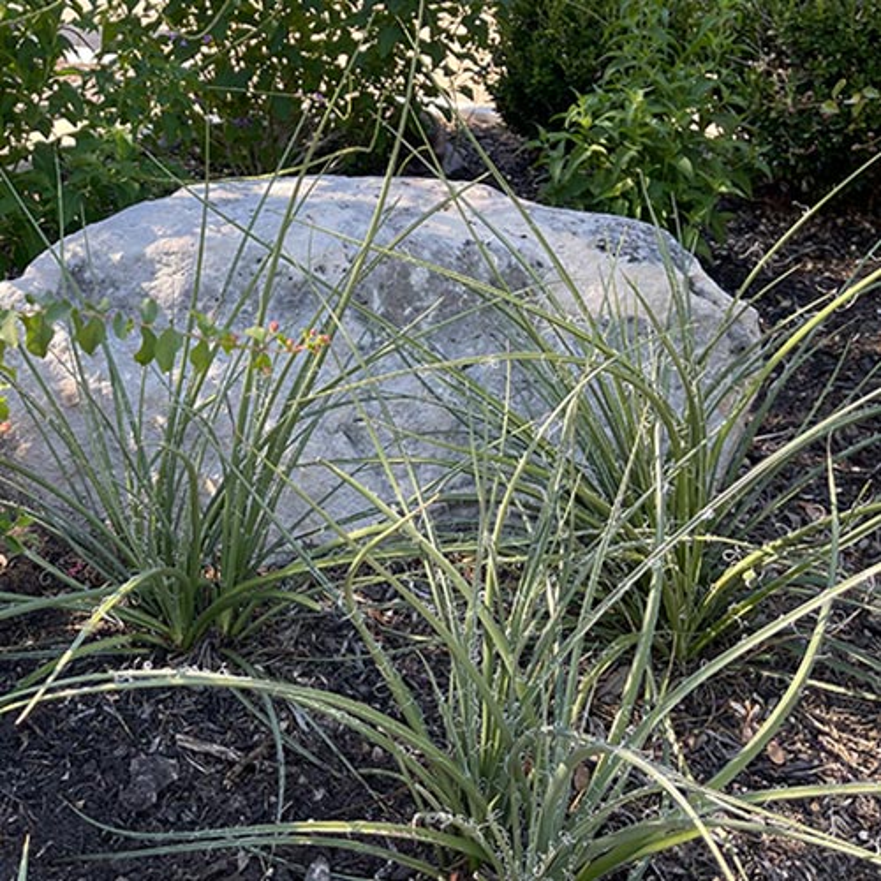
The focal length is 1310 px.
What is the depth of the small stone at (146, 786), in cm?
222.3
